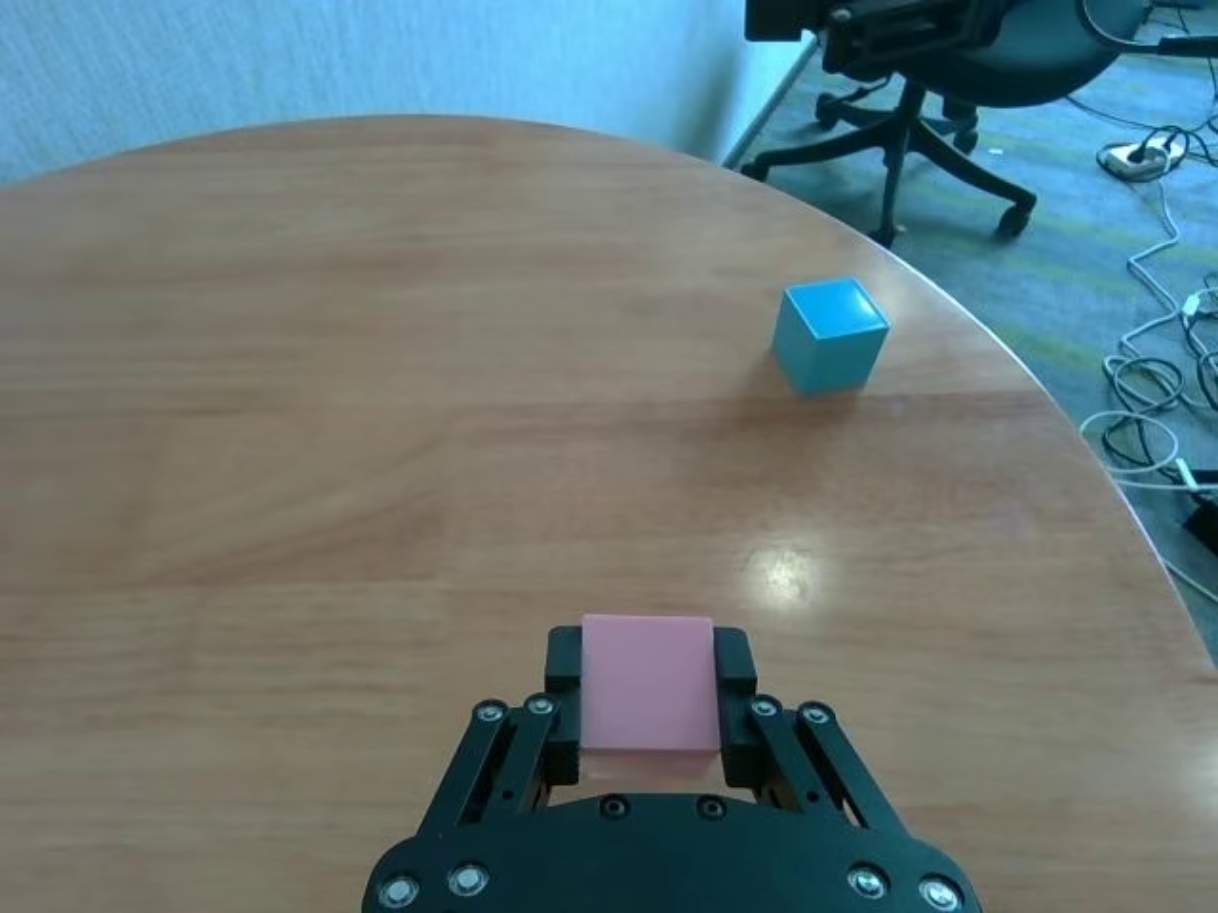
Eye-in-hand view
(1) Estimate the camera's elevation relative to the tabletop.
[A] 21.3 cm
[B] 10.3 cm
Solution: [A]
